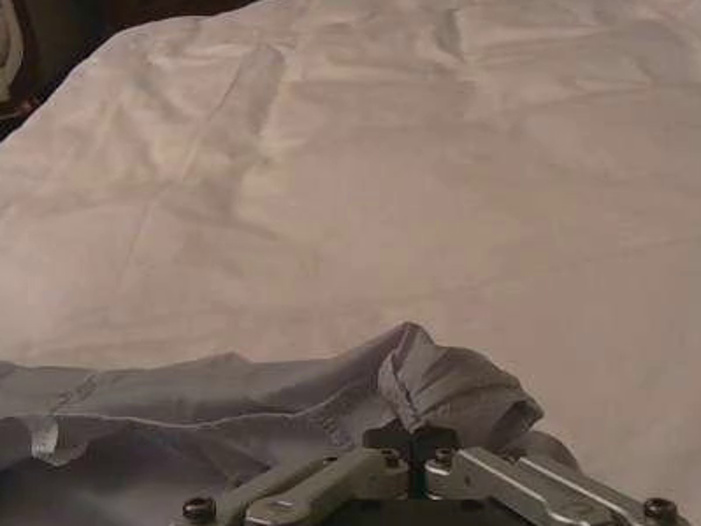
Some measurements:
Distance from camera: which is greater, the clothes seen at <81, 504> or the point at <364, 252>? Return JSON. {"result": "point at <364, 252>"}
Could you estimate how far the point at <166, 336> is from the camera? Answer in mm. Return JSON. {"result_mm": 572}
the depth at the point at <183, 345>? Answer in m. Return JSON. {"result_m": 0.558}
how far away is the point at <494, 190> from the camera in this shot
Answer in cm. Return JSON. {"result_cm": 63.3}
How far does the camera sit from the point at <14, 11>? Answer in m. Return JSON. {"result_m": 2.813}
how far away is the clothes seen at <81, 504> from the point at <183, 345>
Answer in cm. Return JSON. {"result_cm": 20.2}
